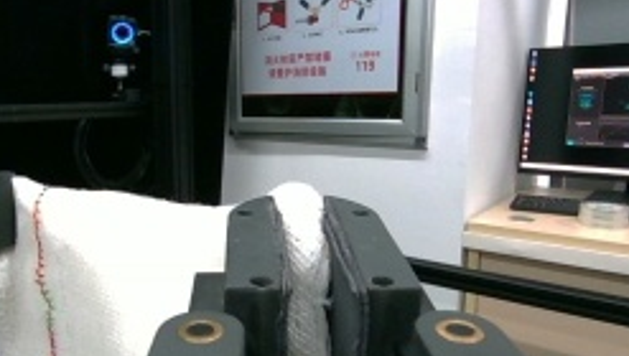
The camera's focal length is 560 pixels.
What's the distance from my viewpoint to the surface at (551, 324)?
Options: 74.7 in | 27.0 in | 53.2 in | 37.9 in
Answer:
53.2 in
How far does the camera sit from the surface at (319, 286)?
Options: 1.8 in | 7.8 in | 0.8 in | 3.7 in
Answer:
3.7 in
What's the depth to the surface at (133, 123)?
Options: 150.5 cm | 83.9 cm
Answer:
150.5 cm
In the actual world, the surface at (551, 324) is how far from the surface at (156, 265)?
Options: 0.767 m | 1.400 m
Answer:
1.400 m
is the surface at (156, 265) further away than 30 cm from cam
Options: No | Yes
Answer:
No
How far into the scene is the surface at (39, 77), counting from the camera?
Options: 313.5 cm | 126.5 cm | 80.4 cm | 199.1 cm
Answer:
126.5 cm
